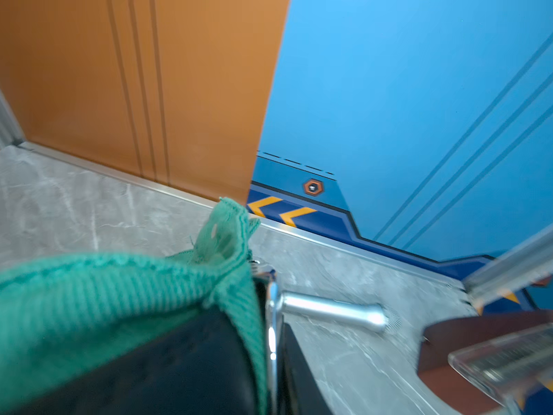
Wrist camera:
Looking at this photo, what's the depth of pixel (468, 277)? 0.622 meters.
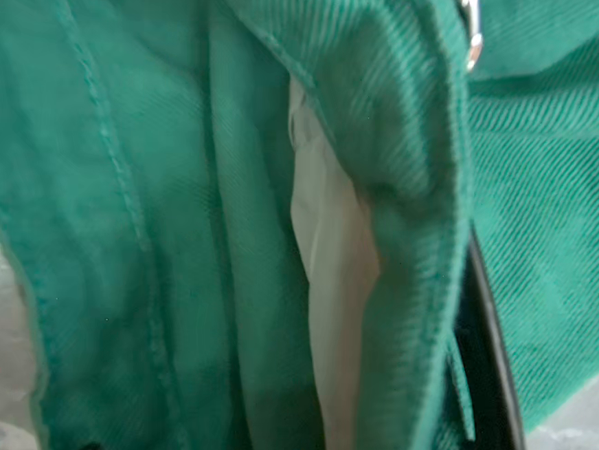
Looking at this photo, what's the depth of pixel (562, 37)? 0.102 meters.
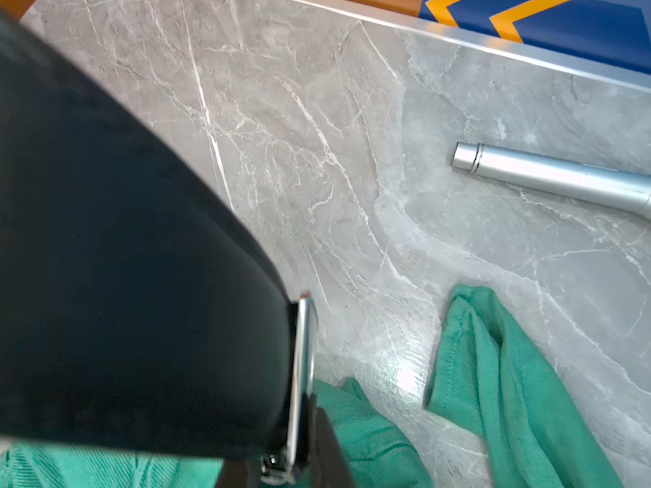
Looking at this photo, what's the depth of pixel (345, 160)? 0.438 meters.
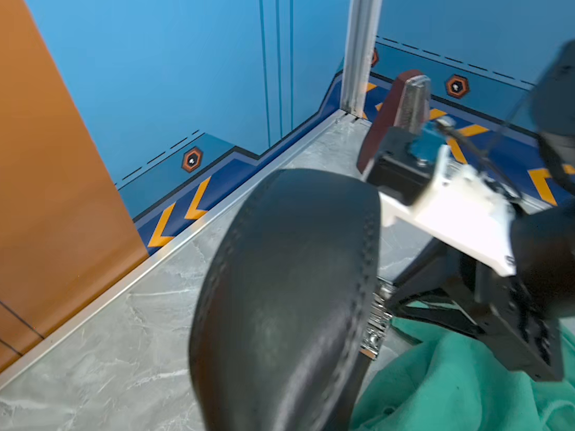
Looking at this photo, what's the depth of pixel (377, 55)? 0.795 meters.
